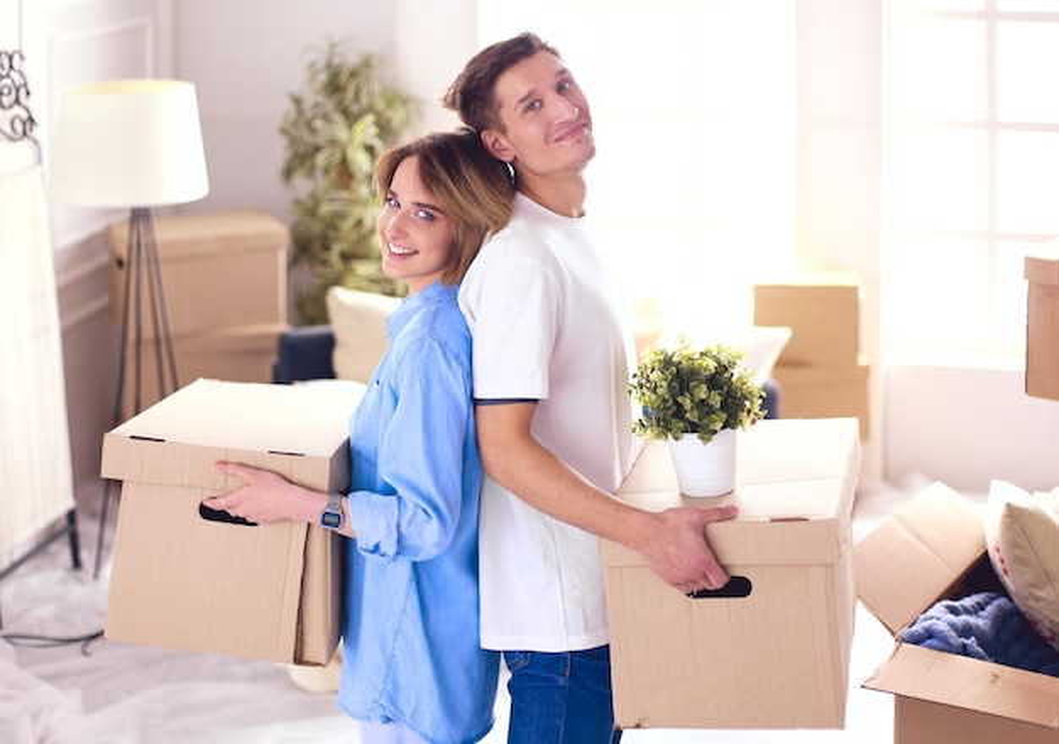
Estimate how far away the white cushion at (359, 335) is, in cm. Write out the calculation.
Endpoints: (363, 291), (363, 383)
Actual size ~ 28.3 cm
Apparent size = 383 - 291 = 92 px
Focal length ~ 1640 px
Distance = focal length * actual size / apparent size = 1640 * 28.3 / 92 = 504.5 cm
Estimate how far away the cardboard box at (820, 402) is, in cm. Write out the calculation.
Endpoints: (771, 373), (870, 373)
Actual size ~ 34.5 cm
Apparent size = 870 - 771 = 99 px
Distance = focal length * actual size / apparent size = 1640 * 34.5 / 99 = 571.5 cm
